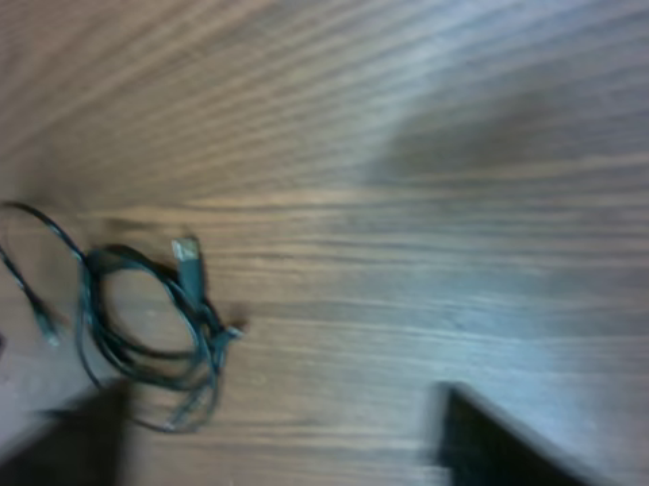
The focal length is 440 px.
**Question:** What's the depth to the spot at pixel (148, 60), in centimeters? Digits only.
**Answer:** 25.2

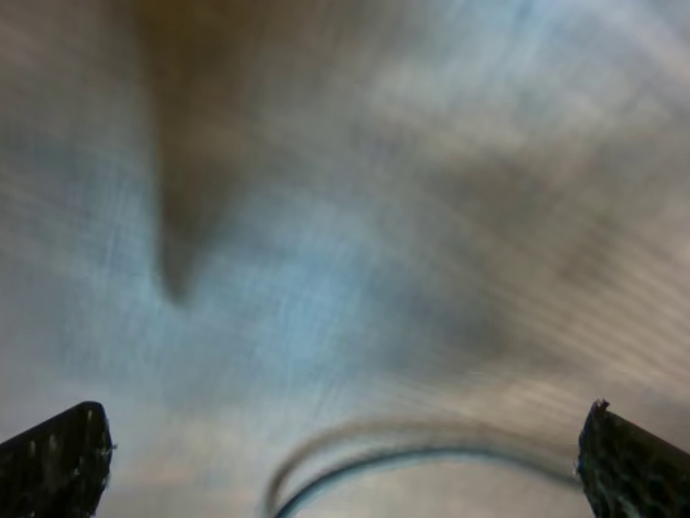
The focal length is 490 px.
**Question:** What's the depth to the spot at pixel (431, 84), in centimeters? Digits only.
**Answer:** 8.6

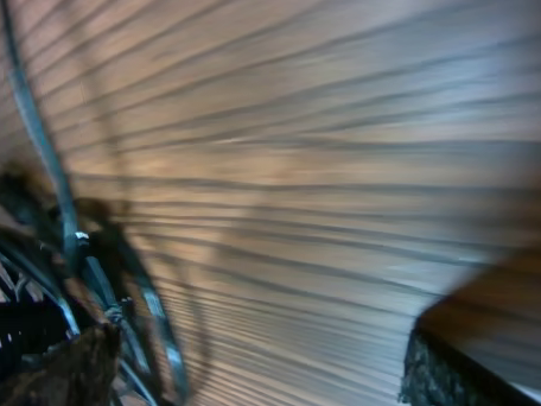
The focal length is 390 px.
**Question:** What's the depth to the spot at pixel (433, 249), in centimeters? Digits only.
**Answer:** 8.5

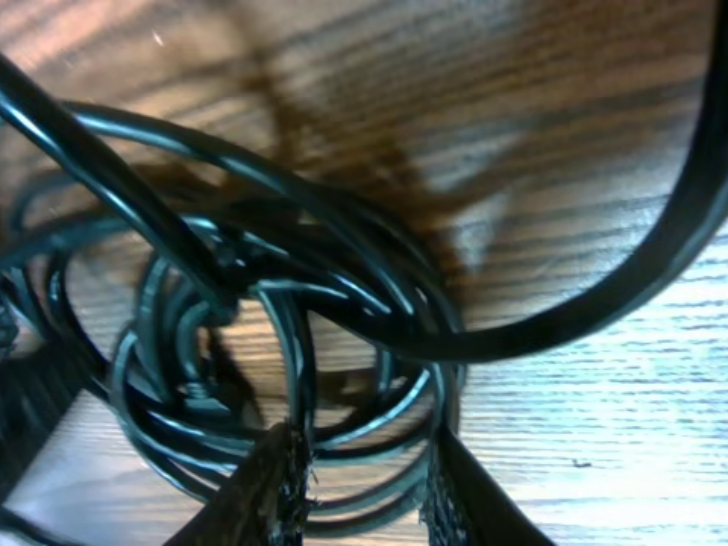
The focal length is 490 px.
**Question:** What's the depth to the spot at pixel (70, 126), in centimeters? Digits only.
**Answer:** 6.3

